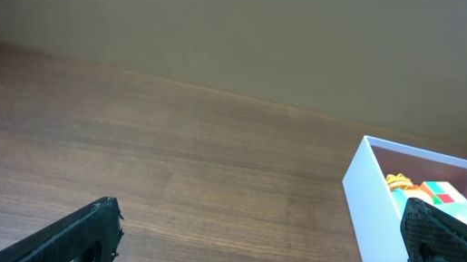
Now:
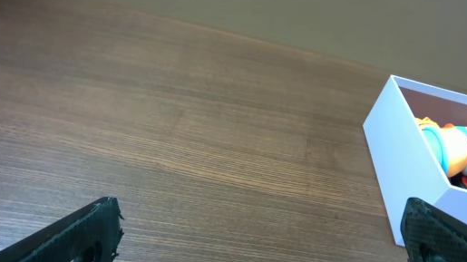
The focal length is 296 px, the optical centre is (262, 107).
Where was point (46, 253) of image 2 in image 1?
on the gripper
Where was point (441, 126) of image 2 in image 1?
[412, 182]
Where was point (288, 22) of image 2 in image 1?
[272, 80]
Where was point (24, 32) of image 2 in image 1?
[21, 95]
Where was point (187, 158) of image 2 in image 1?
[173, 222]
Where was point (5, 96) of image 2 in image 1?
[0, 163]
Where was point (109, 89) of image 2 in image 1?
[100, 152]
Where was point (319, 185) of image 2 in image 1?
[300, 246]
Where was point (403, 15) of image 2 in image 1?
[377, 74]
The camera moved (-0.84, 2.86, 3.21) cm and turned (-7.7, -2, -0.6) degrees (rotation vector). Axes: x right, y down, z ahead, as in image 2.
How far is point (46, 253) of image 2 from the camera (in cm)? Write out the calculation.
Match in image 1: it moves with the camera, so can't triangulate
Depth by eye: about 6.4 cm
